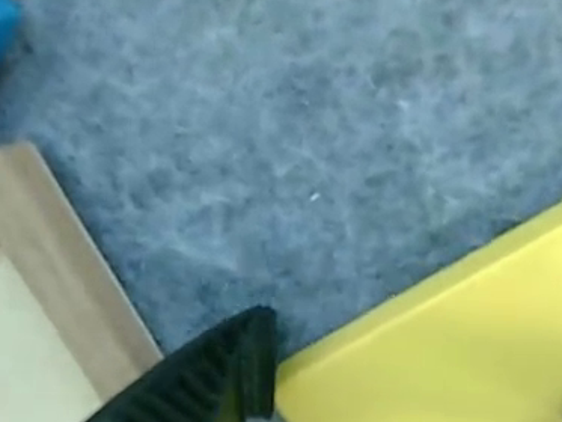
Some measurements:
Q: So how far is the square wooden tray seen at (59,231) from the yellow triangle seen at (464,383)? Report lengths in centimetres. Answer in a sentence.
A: I'd say 6.9 centimetres.
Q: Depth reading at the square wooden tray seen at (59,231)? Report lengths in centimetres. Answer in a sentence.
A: I'd say 11.0 centimetres.
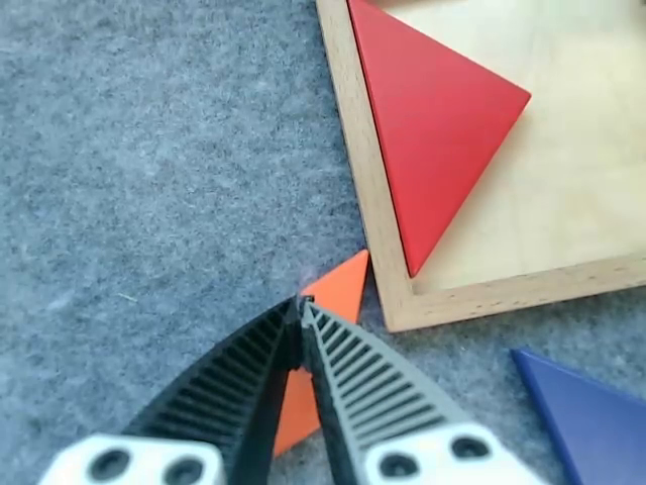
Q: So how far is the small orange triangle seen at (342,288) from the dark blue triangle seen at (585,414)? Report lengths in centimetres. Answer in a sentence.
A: I'd say 7.5 centimetres.
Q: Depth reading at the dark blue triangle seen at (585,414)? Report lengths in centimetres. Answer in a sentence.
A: I'd say 12.5 centimetres.
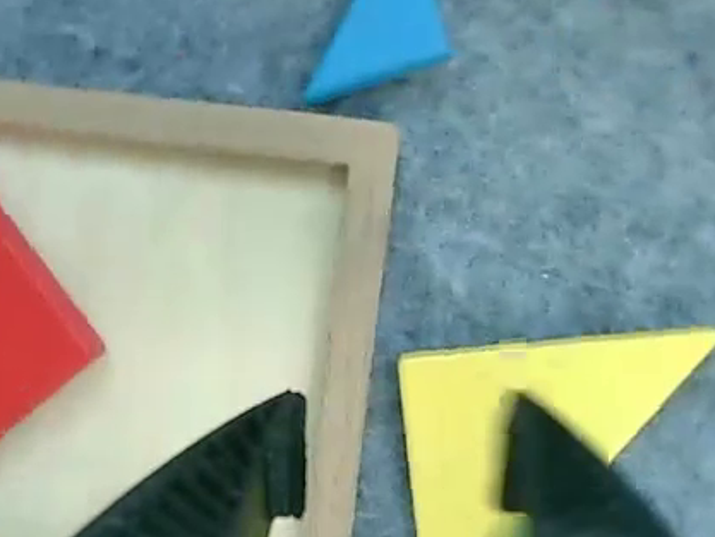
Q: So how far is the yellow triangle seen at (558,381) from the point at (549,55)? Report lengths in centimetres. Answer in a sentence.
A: I'd say 7.2 centimetres.
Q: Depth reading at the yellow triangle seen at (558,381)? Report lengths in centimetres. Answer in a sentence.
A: I'd say 16.5 centimetres.
